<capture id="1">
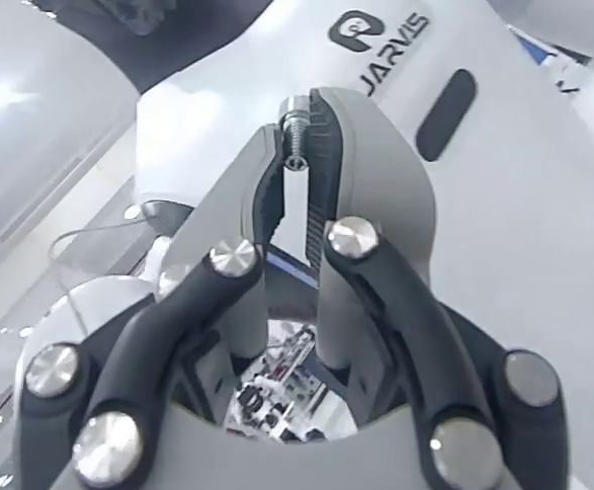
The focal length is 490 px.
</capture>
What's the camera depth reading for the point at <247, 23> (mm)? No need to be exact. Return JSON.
{"value_mm": 328}

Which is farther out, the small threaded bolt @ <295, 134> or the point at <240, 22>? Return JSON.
{"value": "point at <240, 22>"}

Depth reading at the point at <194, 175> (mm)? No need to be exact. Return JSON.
{"value_mm": 317}

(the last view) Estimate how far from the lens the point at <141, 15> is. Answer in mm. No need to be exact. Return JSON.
{"value_mm": 343}

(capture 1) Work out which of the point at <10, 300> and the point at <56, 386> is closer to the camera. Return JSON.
{"value": "point at <56, 386>"}

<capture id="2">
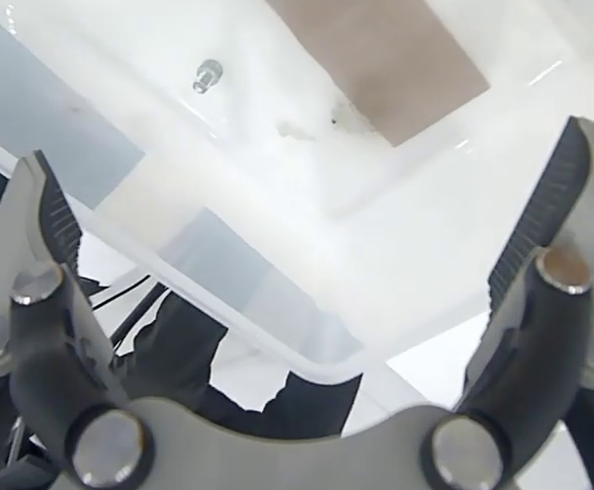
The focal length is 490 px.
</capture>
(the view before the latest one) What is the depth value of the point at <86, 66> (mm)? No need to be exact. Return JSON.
{"value_mm": 3728}

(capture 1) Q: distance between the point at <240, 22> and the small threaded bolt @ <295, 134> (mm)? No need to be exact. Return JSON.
{"value_mm": 249}

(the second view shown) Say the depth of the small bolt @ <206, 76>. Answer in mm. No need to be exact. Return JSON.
{"value_mm": 246}

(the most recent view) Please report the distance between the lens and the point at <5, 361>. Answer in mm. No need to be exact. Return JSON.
{"value_mm": 87}

